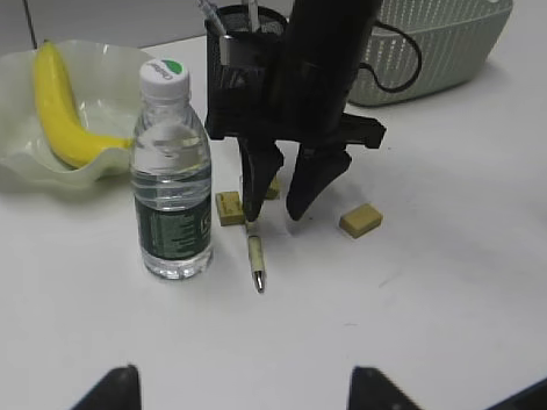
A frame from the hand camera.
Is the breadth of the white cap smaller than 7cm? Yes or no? yes
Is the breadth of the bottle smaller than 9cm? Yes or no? yes
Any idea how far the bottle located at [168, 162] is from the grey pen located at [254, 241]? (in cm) 13.4cm
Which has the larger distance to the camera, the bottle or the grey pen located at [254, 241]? the grey pen
